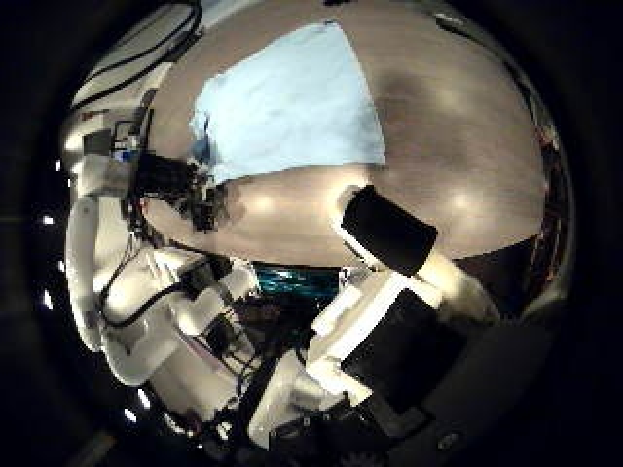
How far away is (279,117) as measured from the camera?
0.257 m

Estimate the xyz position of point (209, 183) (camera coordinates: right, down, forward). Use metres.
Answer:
(-0.264, -0.125, 0.345)

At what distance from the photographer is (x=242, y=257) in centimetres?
43.4

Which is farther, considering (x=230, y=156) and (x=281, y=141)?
(x=230, y=156)

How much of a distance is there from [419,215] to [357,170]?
14.2 cm

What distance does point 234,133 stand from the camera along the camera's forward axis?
1.001 ft

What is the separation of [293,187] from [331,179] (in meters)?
0.085

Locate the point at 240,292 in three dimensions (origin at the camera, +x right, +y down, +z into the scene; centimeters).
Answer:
(-24.5, 23.7, 49.4)

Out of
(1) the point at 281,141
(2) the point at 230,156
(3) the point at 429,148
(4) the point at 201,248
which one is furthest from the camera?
(4) the point at 201,248

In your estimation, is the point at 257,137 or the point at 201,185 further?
the point at 201,185

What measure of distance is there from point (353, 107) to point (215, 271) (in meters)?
2.346

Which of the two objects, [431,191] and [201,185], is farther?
[201,185]

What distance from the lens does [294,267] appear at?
47.0 cm

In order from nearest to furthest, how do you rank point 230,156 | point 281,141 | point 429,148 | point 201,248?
point 429,148, point 281,141, point 230,156, point 201,248

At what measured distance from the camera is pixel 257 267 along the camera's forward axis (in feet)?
1.705

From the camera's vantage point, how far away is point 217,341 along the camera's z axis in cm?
132.5

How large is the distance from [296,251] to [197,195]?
0.993ft

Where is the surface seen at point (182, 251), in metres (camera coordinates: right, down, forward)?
(-1.887, 0.341, 1.793)

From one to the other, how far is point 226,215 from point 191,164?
0.177 metres

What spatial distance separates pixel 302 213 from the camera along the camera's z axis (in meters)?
0.314

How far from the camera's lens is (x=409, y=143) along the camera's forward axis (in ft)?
0.643

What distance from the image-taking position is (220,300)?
42.0 cm

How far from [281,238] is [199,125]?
1.468 ft
